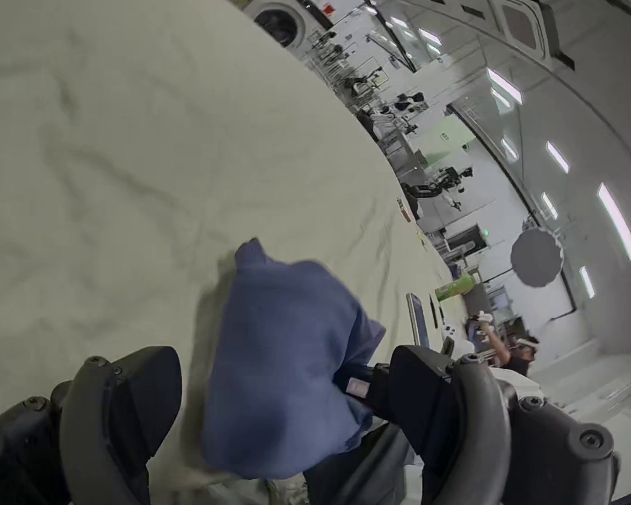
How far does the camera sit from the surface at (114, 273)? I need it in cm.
11.9 centimetres
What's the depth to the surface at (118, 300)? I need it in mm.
117 millimetres
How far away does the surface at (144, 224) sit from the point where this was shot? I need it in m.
0.147 metres
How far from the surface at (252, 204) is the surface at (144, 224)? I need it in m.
0.121 metres
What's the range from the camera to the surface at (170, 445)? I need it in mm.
111 millimetres
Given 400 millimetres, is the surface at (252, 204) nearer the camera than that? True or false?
True
